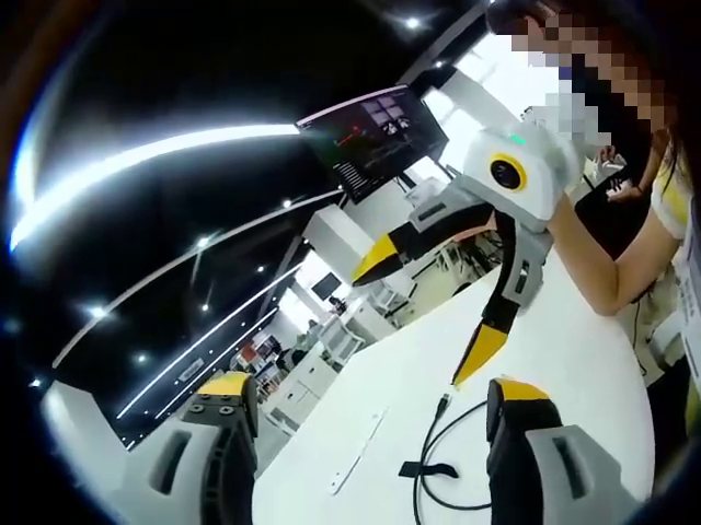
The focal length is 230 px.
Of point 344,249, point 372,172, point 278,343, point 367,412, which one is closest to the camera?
point 367,412

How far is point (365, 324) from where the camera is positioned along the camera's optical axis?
313.1 cm

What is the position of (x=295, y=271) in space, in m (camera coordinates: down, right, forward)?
(0.032, -1.762, 5.406)

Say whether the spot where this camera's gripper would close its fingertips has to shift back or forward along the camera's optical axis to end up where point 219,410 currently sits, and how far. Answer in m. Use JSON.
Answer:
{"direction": "back", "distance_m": 0.062}

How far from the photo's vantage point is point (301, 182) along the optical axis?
3.69m

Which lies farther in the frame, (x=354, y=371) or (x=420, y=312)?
(x=420, y=312)

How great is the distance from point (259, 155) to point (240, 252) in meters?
1.97

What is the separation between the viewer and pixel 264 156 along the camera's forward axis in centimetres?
260.1

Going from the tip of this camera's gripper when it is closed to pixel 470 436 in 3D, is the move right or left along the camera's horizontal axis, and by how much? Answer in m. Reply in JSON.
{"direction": "right", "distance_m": 0.170}

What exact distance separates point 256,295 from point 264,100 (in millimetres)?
4369

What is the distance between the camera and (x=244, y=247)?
3.82 metres

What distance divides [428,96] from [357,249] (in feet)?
11.49

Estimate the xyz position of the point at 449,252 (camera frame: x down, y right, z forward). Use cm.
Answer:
(-18.4, 81.7, 222.3)

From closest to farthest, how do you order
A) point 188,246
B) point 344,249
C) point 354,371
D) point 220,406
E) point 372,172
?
point 220,406 < point 372,172 < point 354,371 < point 188,246 < point 344,249

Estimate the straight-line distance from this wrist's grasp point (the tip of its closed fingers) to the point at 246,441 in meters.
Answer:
0.08

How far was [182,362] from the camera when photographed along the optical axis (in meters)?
3.82

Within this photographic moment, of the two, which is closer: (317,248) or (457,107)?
(457,107)

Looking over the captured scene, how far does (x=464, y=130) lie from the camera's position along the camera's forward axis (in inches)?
140.52

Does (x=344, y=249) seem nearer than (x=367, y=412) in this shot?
No

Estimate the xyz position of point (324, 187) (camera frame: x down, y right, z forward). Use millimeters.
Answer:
(-1686, -883, 4444)

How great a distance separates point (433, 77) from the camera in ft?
10.42

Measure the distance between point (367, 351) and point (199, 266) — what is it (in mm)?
3400

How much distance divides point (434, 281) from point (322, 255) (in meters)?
2.36

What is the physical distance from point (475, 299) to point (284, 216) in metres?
4.13

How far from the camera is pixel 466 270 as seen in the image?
2.56 m

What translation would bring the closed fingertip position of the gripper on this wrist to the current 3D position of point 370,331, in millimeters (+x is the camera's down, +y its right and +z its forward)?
(790, 37, 2965)

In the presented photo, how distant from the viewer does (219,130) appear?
3.899ft
